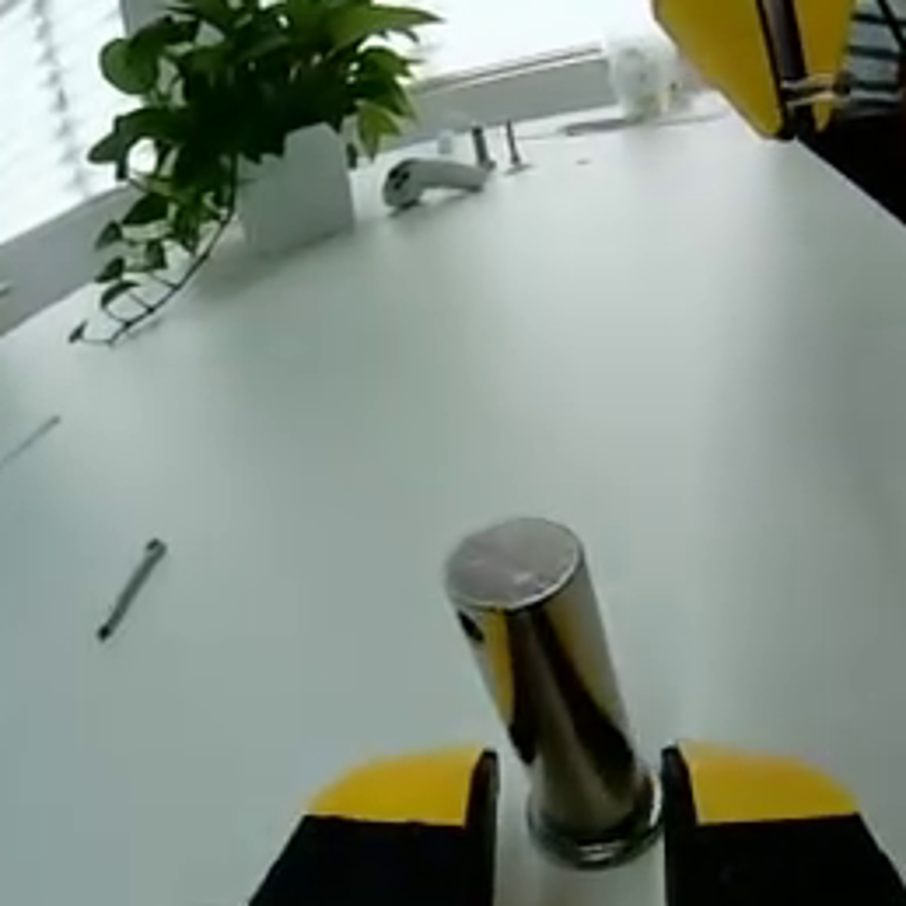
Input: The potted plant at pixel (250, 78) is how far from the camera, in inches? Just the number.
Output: 25.1
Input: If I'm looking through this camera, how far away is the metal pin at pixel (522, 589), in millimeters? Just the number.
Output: 95
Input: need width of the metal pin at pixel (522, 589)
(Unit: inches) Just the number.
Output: 0.7
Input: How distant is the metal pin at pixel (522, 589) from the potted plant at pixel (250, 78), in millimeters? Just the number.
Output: 729
